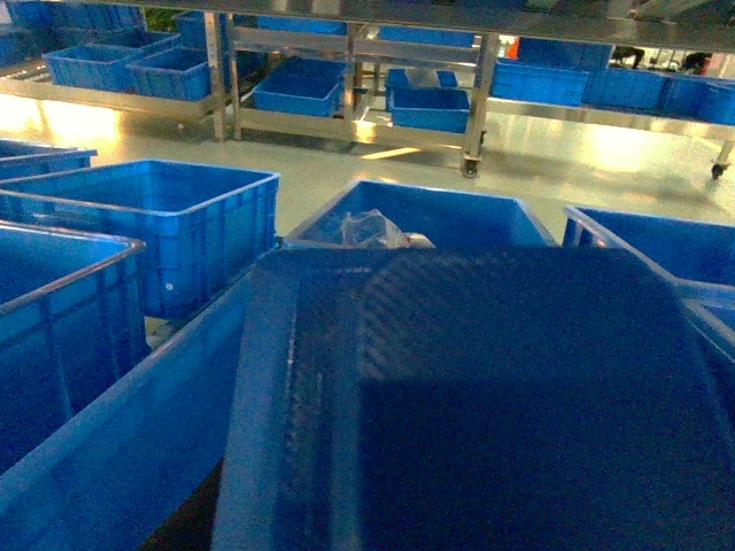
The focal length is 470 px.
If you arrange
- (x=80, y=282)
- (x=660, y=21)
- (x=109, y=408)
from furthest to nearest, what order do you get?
(x=660, y=21), (x=80, y=282), (x=109, y=408)

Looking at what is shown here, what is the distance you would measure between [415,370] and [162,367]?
248 mm

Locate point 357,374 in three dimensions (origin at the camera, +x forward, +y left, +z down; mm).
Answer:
(100, 4, 19)

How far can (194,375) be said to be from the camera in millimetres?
339

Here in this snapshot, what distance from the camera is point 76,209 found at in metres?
0.621

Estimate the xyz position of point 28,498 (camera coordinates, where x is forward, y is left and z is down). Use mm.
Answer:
(199, 150, 91)

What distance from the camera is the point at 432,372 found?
96 mm

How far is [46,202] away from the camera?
0.626 m

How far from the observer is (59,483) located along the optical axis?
0.216 m

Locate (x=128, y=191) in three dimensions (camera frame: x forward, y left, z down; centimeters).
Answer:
(95.2, 51.5, -19.8)

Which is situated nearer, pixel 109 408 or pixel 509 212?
pixel 109 408

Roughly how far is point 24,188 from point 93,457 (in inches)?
26.45

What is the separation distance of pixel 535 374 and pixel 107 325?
0.470m

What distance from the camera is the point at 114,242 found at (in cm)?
49.9

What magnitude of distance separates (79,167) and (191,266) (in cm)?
56.2

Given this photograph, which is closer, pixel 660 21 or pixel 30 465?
pixel 30 465

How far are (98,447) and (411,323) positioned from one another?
0.221 meters

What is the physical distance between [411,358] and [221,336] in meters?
0.311

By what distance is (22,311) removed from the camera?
355 millimetres

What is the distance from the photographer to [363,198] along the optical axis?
3.167 ft

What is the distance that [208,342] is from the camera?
353mm

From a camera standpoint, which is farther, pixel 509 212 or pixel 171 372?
pixel 509 212

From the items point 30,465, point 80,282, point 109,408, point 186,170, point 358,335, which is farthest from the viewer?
point 186,170
